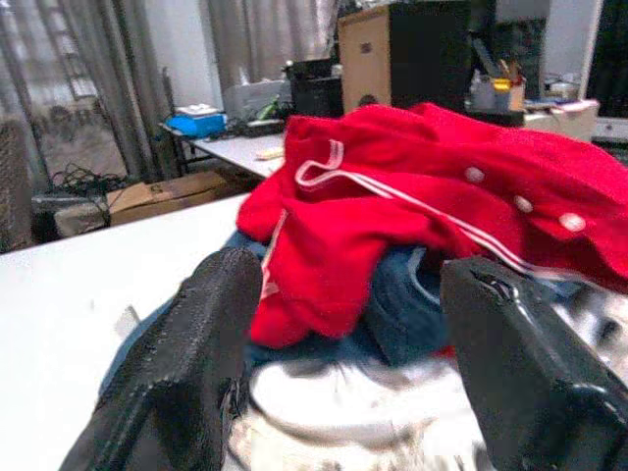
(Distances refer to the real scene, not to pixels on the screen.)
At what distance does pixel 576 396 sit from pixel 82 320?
47.9cm

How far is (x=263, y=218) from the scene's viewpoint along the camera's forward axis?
39.3 centimetres

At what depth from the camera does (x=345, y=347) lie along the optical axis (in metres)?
0.257

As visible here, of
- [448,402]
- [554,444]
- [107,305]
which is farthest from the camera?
[107,305]

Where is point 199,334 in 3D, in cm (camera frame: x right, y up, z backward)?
(-1.9, -1.6, -6.5)

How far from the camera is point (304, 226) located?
0.747ft

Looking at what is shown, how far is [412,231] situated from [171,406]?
0.582 feet

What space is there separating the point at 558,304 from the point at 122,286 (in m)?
0.463

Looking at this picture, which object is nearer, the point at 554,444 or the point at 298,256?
the point at 554,444

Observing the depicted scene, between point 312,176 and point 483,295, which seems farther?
point 312,176

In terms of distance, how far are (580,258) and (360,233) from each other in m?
0.150

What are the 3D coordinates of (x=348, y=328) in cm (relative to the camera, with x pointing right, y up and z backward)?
(1.8, -5.1, -22.0)

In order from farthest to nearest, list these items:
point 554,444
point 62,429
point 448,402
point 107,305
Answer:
1. point 107,305
2. point 62,429
3. point 448,402
4. point 554,444

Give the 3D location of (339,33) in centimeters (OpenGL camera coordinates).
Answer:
(6.0, 54.2, -106.2)

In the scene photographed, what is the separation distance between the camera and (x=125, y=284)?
497 mm

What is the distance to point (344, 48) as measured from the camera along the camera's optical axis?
1057 millimetres

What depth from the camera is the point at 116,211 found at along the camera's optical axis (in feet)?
4.262

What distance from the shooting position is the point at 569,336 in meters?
0.066

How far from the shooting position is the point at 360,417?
22.5 cm

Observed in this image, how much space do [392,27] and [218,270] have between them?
960mm

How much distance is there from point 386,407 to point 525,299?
17.4cm

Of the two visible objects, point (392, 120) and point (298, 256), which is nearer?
point (298, 256)

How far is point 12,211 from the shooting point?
3.902ft
